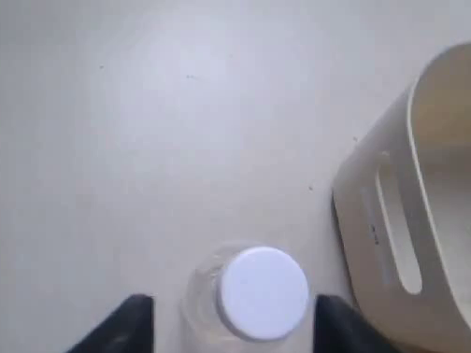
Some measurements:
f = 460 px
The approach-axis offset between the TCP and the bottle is 6 cm.
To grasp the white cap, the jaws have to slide right.
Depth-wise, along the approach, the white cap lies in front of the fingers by 6 cm.
